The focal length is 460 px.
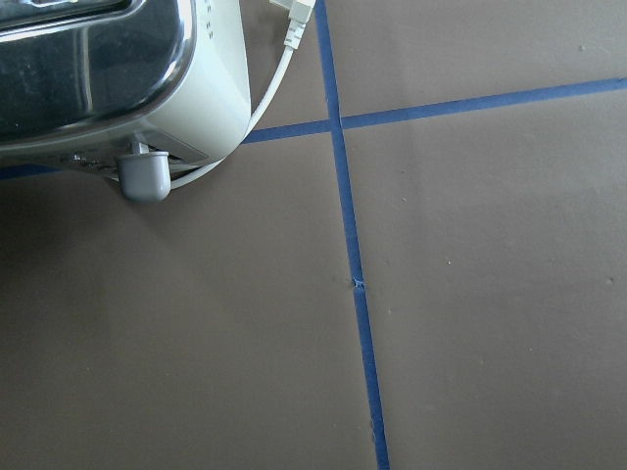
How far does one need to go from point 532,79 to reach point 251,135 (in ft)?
0.751

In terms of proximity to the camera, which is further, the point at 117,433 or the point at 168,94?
the point at 117,433

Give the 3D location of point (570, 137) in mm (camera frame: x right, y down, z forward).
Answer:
(204, -80, 362)

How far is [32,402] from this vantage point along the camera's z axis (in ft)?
1.231

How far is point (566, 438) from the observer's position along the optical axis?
1.202 ft

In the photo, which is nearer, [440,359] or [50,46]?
[50,46]

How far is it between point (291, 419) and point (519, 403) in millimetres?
185

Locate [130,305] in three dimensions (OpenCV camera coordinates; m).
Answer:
(-0.150, 0.056, 0.372)

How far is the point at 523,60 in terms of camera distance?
0.362 m

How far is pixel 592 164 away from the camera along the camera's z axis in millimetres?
362

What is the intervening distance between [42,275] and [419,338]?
1.024 ft

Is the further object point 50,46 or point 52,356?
point 52,356

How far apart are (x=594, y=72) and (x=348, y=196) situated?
0.219 meters

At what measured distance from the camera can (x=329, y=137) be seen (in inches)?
14.44

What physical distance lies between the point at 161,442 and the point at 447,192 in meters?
0.309

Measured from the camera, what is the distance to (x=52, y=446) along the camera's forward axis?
37.5 centimetres

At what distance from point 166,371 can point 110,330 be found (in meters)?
0.057

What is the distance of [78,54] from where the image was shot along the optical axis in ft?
0.622

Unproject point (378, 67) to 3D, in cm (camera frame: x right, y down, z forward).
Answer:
(5.2, -13.7, 36.5)

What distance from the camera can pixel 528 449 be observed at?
0.367 metres

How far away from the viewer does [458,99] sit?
14.33 inches
